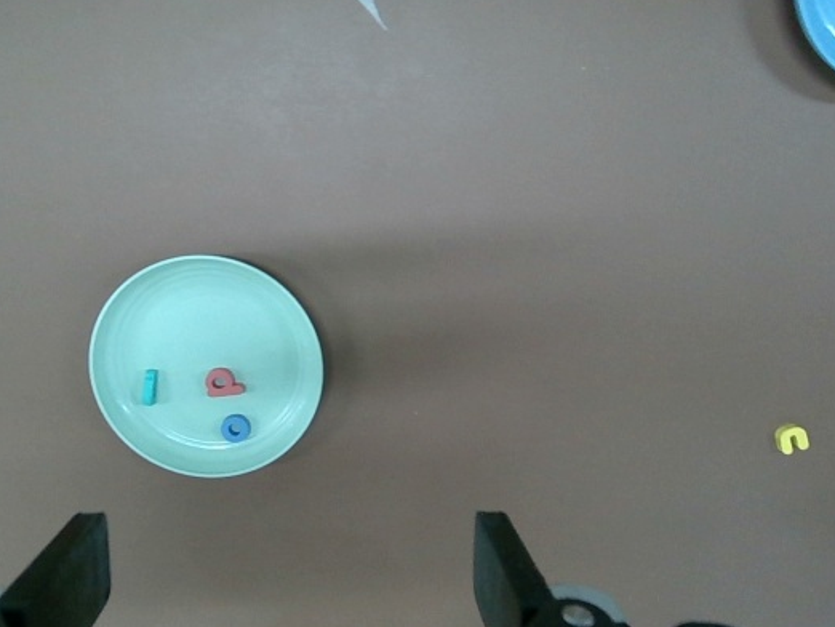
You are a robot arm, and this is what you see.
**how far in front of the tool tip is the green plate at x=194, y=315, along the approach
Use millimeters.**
374 millimeters.

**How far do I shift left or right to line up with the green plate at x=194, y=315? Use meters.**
0.110 meters left.

